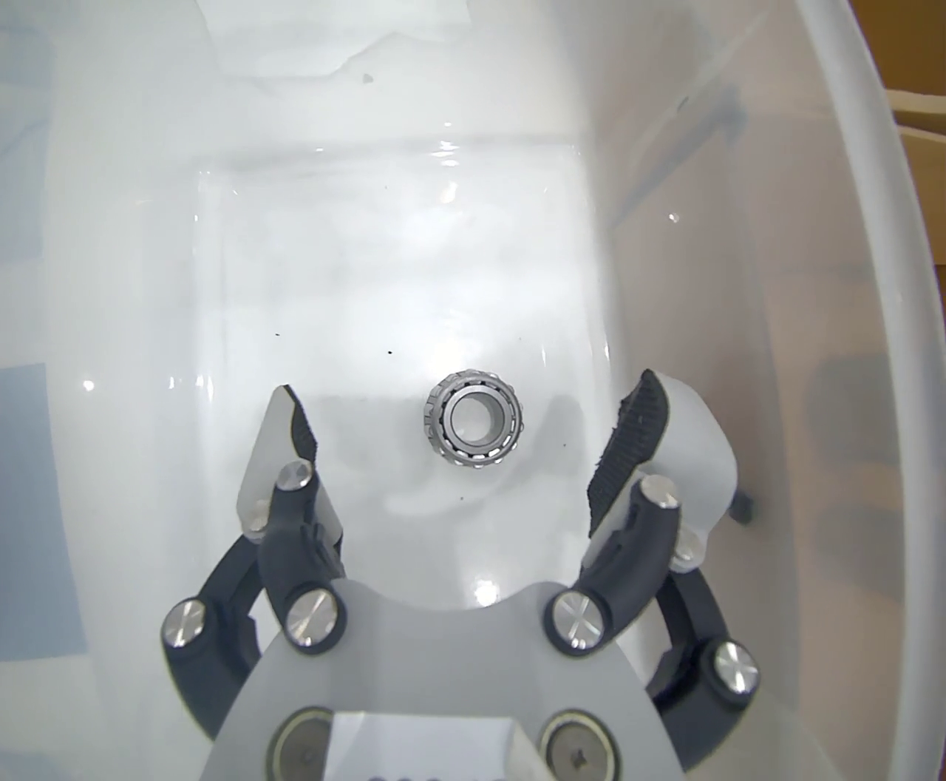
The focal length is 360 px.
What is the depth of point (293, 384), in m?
0.140
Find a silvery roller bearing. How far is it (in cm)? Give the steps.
Location: (471, 410)
Edge pixels: (424, 418), (521, 418)
Size in the image = 521 - 424 = 97 px
Physical size: about 3.7 cm
Distance = focal length * physical size / size in the image = 360 * 3.7 / 97 = 13.7 cm
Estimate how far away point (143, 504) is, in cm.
13.1
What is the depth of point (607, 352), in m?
0.149
